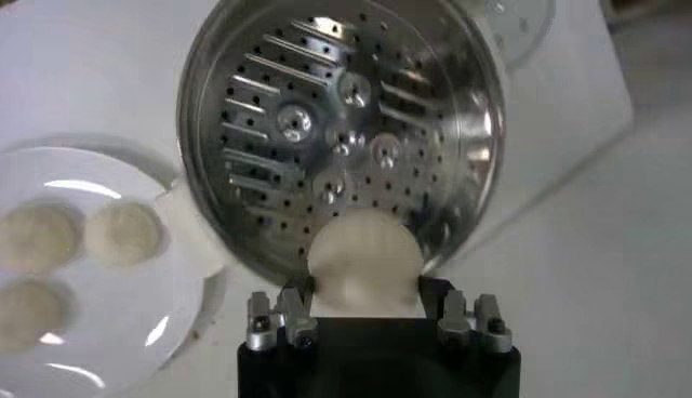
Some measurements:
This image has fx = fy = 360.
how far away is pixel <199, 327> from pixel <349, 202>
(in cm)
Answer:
That's roughly 30.6 centimetres.
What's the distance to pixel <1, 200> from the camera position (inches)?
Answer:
It's about 16.1 inches away.
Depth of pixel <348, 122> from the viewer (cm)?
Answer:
Pixel <348, 122> sits about 35.4 centimetres away.
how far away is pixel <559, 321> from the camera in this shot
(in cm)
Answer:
About 52.6 centimetres from the camera.
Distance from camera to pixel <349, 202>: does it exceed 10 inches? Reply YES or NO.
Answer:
YES.
